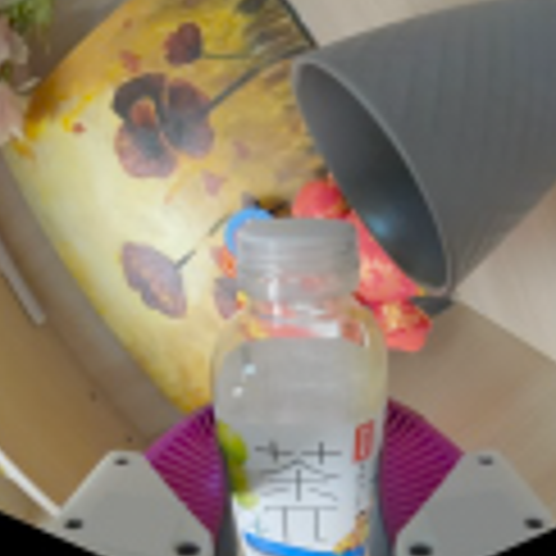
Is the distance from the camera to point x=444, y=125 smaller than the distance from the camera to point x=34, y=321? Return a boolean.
true
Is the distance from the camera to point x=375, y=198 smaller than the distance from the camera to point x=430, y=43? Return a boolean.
false
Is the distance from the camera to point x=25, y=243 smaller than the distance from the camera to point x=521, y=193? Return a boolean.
false
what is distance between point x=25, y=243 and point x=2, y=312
112 mm
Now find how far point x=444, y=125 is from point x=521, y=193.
34 mm
